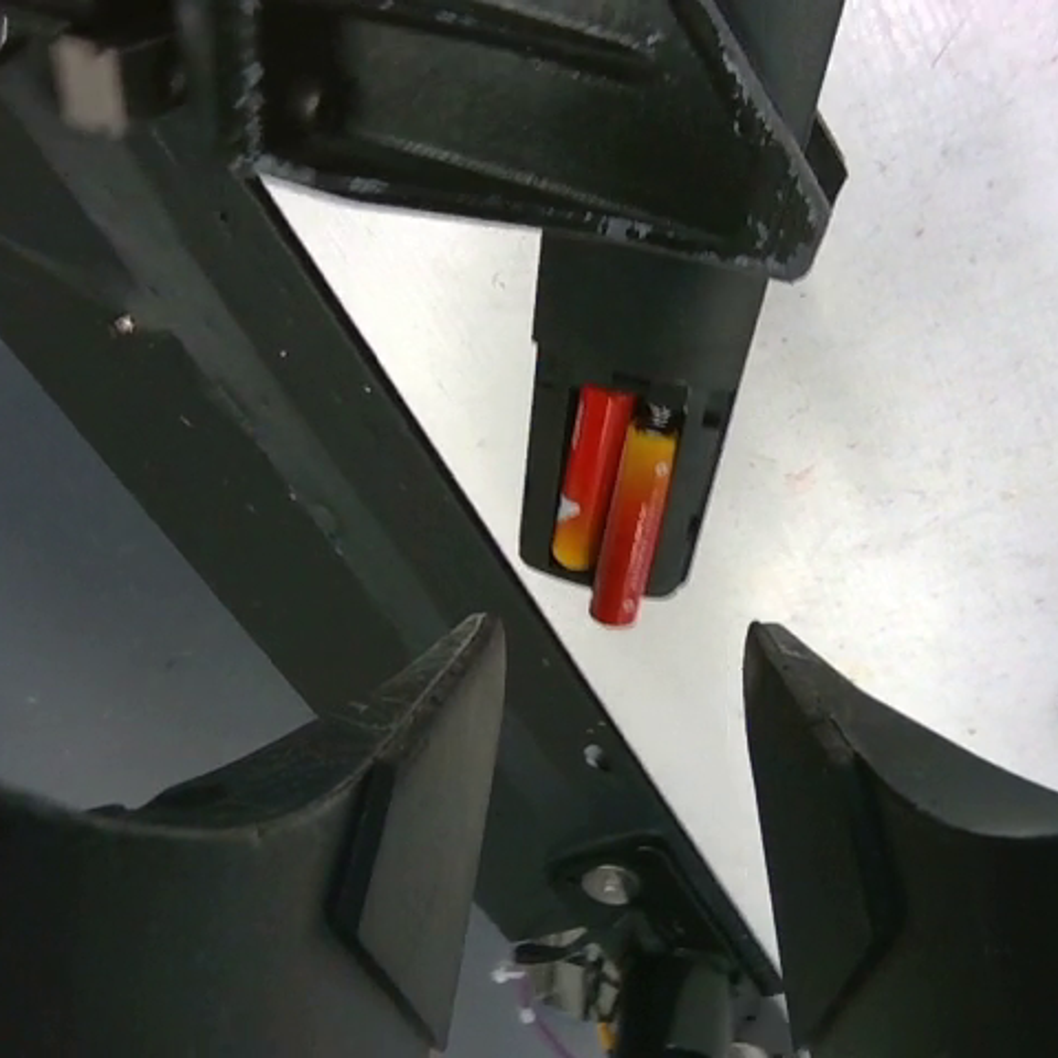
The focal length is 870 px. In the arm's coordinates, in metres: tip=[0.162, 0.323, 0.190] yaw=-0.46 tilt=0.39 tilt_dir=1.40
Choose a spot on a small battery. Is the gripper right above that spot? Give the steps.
Small battery: at (649, 457)
Going straight down, the gripper lands at: (636, 559)
Error right in the image ~ 0.002 m
Error up in the image ~ 0.022 m
Image right, in the arm's axes = (cos(yaw), sin(yaw)) = (cos(-0.46), sin(-0.46)) = (0.896, -0.444)
Image up, in the arm's axes = (-sin(yaw), cos(yaw)) = (0.444, 0.896)
Move = error right * image right + error up * image up = 0.002 * (0.896, -0.444) + 0.022 * (0.444, 0.896) = (0.012, 0.019) m
Goal = tip + move = (0.162, 0.323) + (0.012, 0.019) = (0.174, 0.342) m
Distance to move = sqrt(0.012**2 + 0.019**2) = 0.022 m
Lined up (within 0.02 m)? 0.022 >= 0.02, so no
